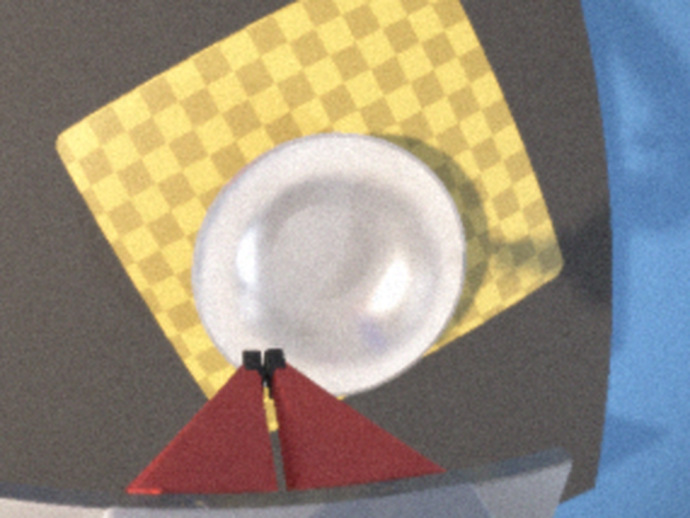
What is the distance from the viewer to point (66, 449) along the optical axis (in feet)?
1.271

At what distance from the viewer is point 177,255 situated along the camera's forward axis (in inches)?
13.95

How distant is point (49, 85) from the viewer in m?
0.303

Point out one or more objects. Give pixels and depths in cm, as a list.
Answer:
- bowl (330, 260): 37.2 cm

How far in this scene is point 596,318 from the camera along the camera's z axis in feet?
1.459

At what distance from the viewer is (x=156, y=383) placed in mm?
382

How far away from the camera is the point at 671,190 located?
1144 mm

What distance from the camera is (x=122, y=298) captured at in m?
0.357

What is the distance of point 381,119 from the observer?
13.95 inches
